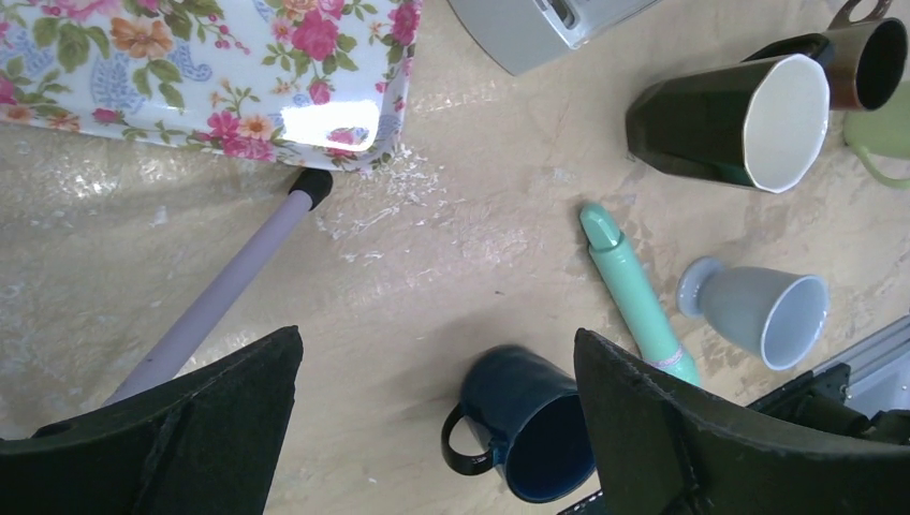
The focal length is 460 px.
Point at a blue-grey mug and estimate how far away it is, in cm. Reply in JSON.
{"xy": [519, 402], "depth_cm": 31.5}
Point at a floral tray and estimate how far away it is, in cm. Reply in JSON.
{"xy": [257, 79], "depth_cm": 25.5}
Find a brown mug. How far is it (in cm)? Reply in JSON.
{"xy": [877, 48], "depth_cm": 37.1}
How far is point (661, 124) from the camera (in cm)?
33.0
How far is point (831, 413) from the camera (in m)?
0.572
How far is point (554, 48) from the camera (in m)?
0.266
